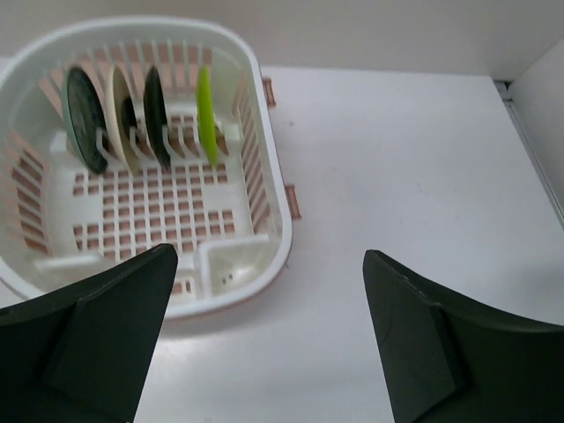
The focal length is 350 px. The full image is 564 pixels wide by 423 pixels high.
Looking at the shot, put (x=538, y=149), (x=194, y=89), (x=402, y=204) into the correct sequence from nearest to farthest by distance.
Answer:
(x=194, y=89) → (x=402, y=204) → (x=538, y=149)

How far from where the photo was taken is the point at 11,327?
0.06 m

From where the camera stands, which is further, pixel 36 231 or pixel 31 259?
pixel 36 231

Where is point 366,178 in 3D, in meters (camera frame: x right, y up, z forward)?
(0.155, 0.067, 0.638)

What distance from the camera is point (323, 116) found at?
2.221 feet

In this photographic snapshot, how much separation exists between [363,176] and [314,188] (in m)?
0.10

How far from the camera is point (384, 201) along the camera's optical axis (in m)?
0.63

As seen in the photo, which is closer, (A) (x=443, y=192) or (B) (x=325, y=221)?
(B) (x=325, y=221)

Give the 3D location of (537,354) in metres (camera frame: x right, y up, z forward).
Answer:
(0.036, -0.020, 0.049)

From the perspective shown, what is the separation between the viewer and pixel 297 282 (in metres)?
0.54

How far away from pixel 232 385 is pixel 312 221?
276 millimetres

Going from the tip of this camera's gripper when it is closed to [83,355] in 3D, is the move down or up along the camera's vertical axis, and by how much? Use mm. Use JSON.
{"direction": "down", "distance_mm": 18}

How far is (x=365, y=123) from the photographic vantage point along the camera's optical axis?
69.0 cm

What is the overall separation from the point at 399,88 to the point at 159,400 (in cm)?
72.6

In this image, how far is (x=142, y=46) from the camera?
1.631 ft

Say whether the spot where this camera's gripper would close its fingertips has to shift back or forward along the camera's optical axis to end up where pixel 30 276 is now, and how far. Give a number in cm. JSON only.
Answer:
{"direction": "forward", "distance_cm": 19.1}

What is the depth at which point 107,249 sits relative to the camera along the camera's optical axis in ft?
1.61

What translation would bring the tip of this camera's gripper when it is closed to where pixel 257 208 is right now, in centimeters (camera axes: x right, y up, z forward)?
(-2.8, 2.5, 33.4)

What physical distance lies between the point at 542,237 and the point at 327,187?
43.6 cm

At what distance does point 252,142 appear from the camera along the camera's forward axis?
0.49m

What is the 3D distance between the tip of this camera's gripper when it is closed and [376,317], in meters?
0.05

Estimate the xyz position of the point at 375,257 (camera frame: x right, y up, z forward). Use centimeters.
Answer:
(3.5, -1.6, 12.9)

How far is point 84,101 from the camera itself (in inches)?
19.20

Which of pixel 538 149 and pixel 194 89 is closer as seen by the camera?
pixel 194 89

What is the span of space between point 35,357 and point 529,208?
82.3 centimetres

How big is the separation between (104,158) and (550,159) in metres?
0.91

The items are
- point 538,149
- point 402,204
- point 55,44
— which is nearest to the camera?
point 55,44
